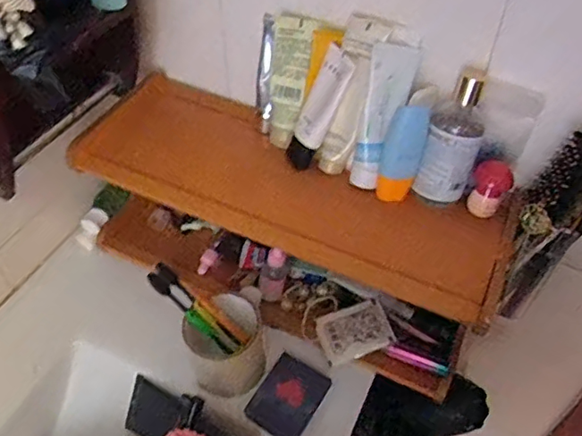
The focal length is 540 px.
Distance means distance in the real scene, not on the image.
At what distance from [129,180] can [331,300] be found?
27.7cm

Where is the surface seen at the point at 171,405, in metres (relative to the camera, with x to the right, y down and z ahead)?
(-0.137, 0.214, 0.619)

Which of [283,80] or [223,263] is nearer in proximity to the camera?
[283,80]

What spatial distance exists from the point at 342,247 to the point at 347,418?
0.713 feet

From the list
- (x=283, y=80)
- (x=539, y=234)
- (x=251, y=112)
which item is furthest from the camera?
(x=251, y=112)

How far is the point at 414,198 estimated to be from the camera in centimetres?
57.6

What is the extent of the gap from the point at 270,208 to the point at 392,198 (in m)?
0.13

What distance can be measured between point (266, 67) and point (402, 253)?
0.26 metres

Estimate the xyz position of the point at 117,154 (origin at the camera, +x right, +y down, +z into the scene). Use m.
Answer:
(-0.198, -0.073, 0.617)

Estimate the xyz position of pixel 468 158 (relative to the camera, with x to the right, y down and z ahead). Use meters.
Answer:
(0.175, -0.059, 0.541)

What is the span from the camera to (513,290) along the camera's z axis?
0.60 metres

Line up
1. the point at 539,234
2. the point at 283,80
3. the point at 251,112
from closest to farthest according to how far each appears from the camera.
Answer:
the point at 539,234 → the point at 283,80 → the point at 251,112

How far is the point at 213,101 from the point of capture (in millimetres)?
700

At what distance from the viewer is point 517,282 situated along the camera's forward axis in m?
0.59

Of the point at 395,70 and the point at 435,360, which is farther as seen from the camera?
the point at 435,360

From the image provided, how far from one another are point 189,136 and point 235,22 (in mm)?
143

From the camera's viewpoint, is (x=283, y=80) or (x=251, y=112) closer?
(x=283, y=80)

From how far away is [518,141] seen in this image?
21.86 inches

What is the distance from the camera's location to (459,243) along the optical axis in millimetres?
547

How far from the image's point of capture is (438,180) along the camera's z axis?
562 mm

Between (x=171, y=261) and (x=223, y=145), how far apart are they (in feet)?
0.59

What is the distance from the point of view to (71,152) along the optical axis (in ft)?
2.00

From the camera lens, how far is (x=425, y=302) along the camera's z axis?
20.57 inches
